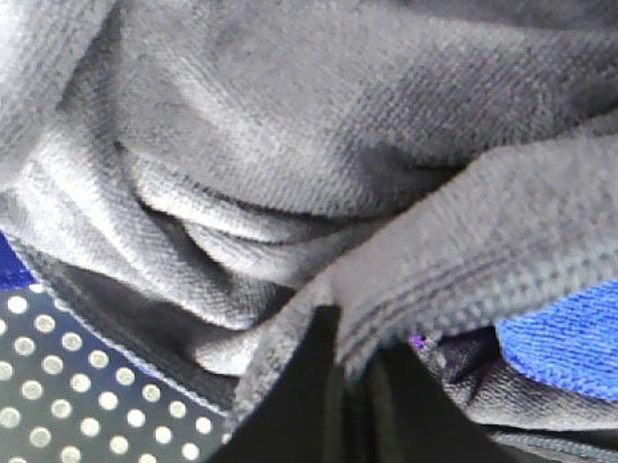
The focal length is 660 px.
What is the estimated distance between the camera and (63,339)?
0.218 metres

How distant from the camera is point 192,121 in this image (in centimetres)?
13.6

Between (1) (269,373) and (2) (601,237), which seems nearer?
(2) (601,237)

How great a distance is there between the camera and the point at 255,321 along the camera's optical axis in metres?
0.171

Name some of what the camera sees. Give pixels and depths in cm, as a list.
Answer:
- dark charcoal-grey towel (365, 91): 12.0 cm
- blue cloth (585, 345): 16.2 cm
- grey perforated basket (5, 425): 19.7 cm

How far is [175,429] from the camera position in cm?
22.0

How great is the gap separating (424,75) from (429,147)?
14mm

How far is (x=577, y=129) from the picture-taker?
0.113 metres

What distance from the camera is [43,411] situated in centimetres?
20.4

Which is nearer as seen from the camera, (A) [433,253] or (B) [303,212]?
(A) [433,253]

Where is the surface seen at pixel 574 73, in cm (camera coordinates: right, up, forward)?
(4.7, 2.8, 11.2)

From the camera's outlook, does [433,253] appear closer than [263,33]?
Yes

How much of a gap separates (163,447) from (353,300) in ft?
0.434

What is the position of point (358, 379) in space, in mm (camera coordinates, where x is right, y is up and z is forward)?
(7, -21, 96)

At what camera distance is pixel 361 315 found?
0.337 feet

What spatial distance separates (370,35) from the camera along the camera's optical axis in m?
0.122

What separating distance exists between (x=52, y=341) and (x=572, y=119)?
172mm

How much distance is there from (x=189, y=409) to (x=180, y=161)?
113 millimetres
